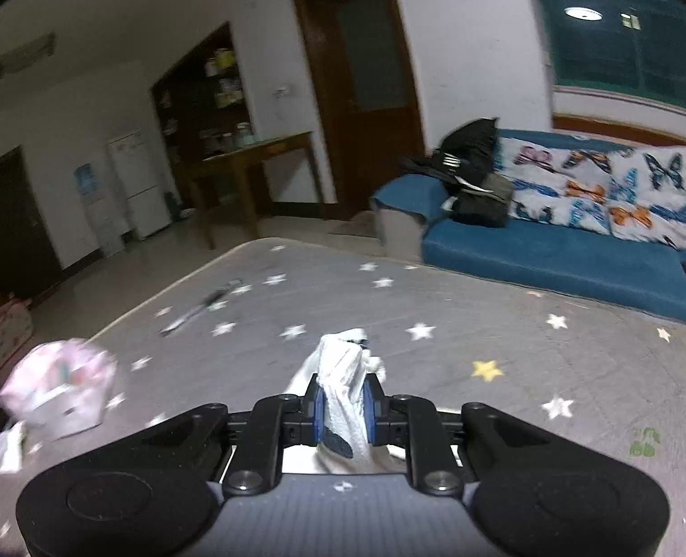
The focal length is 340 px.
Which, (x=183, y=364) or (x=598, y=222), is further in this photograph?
(x=598, y=222)

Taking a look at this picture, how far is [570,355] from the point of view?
0.249 m

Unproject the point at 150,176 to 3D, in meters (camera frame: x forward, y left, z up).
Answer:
(3.702, 2.488, 1.375)

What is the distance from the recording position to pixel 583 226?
112.8 centimetres

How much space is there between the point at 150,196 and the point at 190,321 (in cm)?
418.7

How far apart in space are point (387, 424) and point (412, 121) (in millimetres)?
2230

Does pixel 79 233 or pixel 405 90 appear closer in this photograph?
pixel 405 90

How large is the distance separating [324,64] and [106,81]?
340.5cm

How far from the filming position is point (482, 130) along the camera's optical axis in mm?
1491

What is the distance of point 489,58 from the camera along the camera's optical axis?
141.0 cm

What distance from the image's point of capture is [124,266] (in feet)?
10.168

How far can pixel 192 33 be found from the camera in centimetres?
266.9

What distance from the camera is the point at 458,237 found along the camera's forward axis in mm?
1227

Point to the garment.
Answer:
[343,376]

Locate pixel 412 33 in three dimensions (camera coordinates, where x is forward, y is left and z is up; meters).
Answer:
(1.590, -0.412, 1.482)

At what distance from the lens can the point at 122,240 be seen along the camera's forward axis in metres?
3.762

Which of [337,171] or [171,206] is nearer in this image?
[337,171]

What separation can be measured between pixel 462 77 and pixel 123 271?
339.8cm
